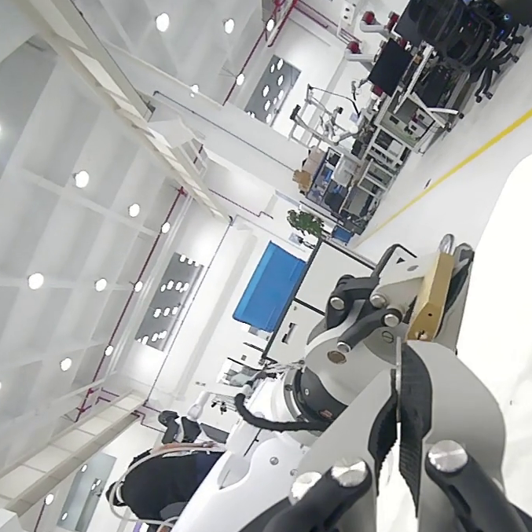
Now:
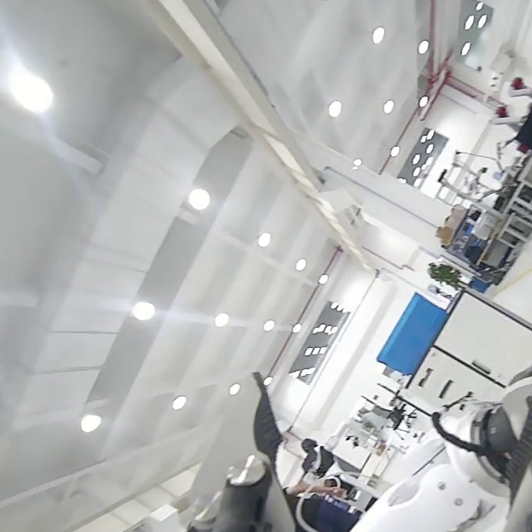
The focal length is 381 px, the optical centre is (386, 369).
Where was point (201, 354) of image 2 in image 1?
[17, 325]
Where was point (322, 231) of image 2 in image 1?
[158, 170]
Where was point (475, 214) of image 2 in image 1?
[334, 158]
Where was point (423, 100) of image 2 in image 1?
[270, 24]
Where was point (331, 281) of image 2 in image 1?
[175, 230]
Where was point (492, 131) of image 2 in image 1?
[346, 68]
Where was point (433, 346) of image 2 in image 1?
[294, 299]
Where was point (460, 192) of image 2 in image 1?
[315, 132]
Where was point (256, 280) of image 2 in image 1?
[80, 229]
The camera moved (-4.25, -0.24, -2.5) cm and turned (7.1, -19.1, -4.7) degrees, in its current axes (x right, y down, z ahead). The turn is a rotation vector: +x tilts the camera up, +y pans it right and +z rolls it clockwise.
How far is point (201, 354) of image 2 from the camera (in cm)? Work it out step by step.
In image 1: (17, 325)
Lens distortion: too large to triangulate
Estimated depth: about 487.1 cm
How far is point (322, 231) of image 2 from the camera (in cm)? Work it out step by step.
In image 1: (158, 170)
Lens distortion: too large to triangulate
Estimated depth: about 605.9 cm
